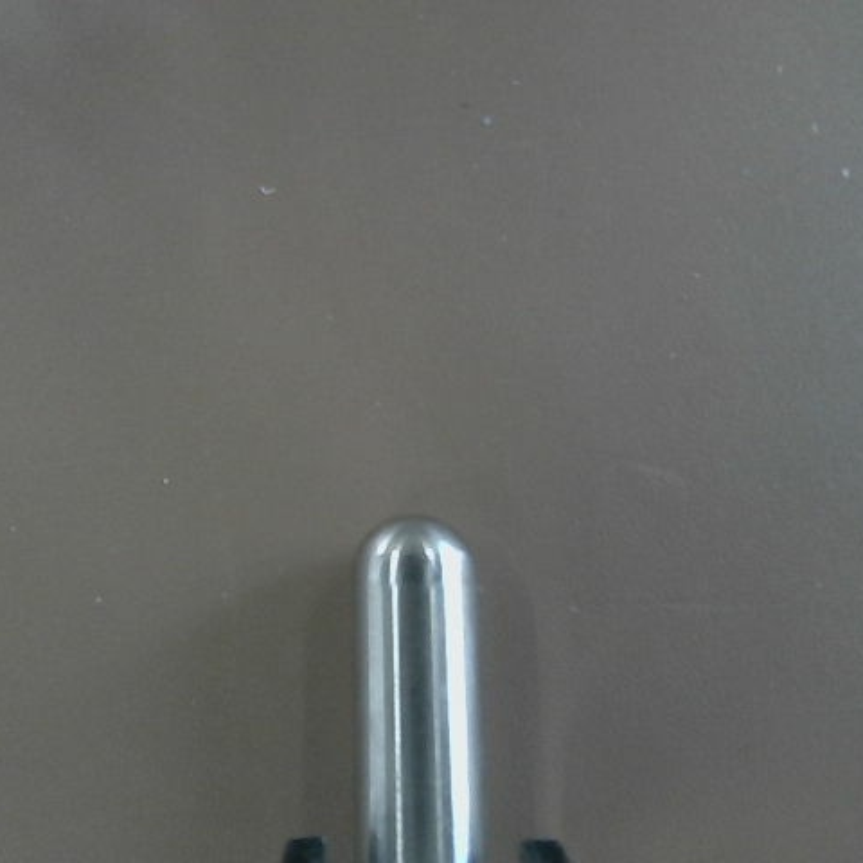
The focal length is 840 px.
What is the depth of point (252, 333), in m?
0.184
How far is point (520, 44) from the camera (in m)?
0.190
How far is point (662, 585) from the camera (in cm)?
17.3
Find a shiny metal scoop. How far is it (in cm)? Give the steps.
Position in the image: (423, 817)
Edges: (361, 691), (477, 690)
Apparent span = sqrt((477 - 361)^2 + (691 - 690)^2) = 116 px
Actual span: about 2.4 cm
Depth = focal length * actual span / apparent span = 840 * 2.4 / 116 = 17.4 cm
